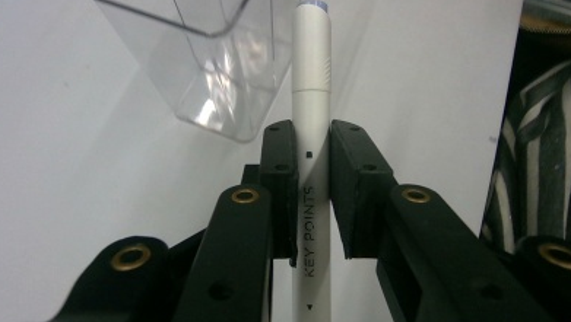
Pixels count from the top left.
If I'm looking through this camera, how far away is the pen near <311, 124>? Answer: 108 mm
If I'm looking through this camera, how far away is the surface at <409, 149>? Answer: 207 mm
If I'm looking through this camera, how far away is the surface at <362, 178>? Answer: 80 mm
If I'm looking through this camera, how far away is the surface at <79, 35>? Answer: 245 mm
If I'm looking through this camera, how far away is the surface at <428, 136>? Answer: 211 mm
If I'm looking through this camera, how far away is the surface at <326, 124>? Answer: 111 mm
